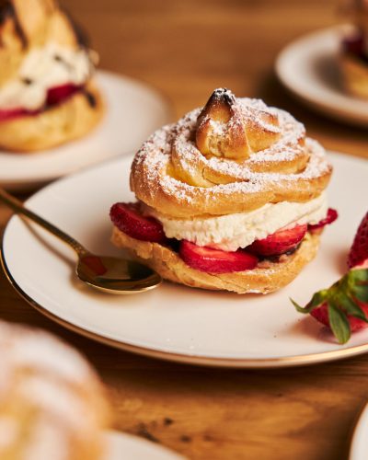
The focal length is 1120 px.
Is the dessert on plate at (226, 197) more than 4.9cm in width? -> Yes
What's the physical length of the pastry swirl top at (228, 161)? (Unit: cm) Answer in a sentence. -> The actual length of the pastry swirl top at (228, 161) is close to 8.0cm.
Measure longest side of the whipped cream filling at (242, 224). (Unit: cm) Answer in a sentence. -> The object referred to as the whipped cream filling at (242, 224) is roughly 6.6cm long.
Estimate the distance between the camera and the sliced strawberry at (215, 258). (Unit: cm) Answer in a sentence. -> As far as I can tell, the sliced strawberry at (215, 258) is 45.1cm from the camera.
